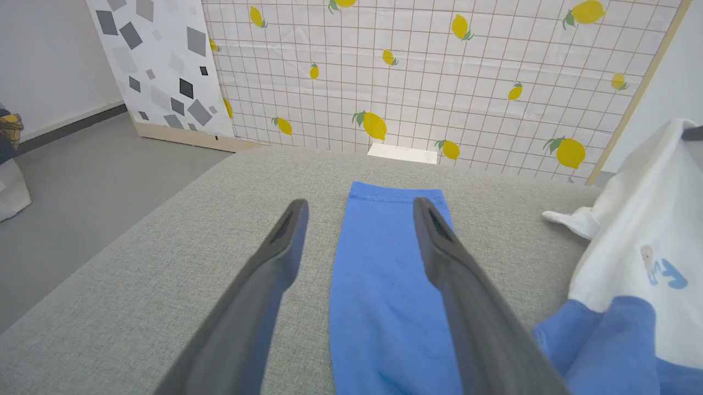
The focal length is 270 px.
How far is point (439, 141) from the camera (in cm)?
87.6
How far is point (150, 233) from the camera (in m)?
0.28
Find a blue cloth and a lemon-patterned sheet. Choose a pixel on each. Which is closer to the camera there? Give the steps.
Blue cloth: pixel (391, 349), depth ≈ 17.4 cm
Lemon-patterned sheet: pixel (491, 81), depth ≈ 74.1 cm
Compare the depths: 17.4 < 74.1
Closer: blue cloth
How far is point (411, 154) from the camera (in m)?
0.88
